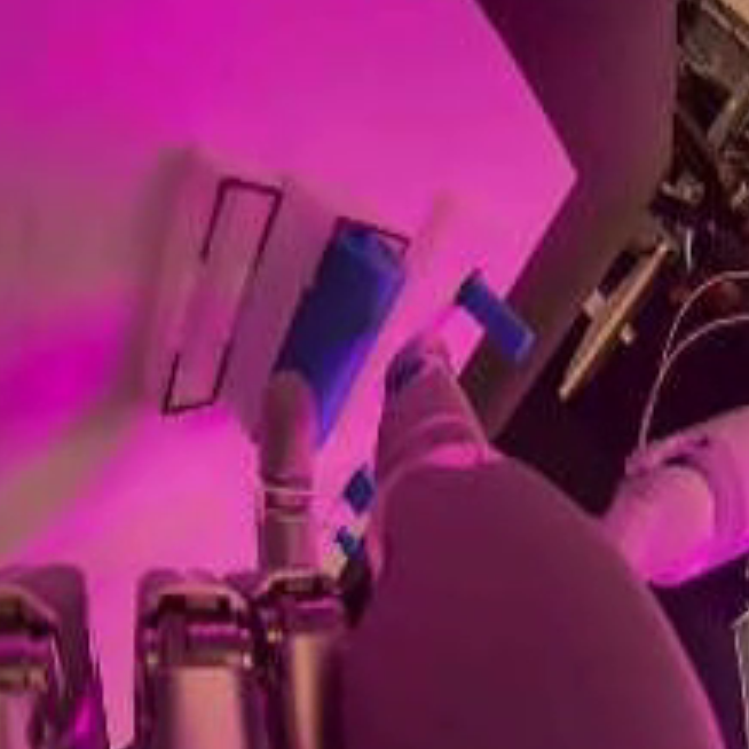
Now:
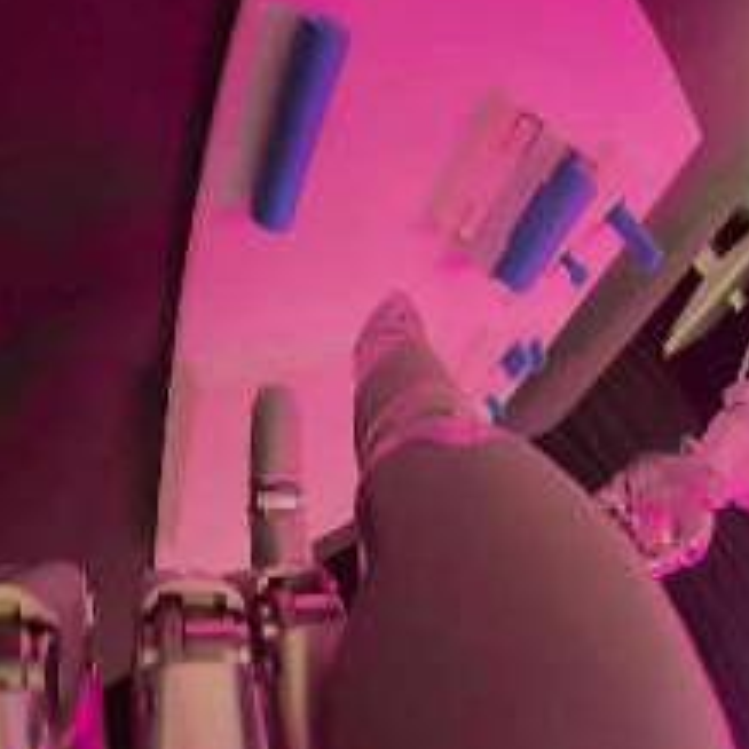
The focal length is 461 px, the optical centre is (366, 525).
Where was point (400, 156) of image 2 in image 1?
[16, 329]
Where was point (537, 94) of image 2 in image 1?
[283, 148]
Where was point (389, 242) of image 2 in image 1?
[66, 448]
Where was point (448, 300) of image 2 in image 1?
[224, 470]
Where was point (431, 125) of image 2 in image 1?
[59, 259]
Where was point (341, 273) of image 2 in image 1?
out of view
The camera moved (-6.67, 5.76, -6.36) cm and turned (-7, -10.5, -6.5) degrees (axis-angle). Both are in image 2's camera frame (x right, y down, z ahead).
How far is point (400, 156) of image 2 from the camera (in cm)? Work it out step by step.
Same point in image 1: (16, 329)
Lens distortion: too large to triangulate
Depth by eye ≈ 14.8 cm
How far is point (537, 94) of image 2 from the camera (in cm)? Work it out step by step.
Same point in image 1: (283, 148)
Lens distortion: too large to triangulate
Depth by eye ≈ 15.7 cm
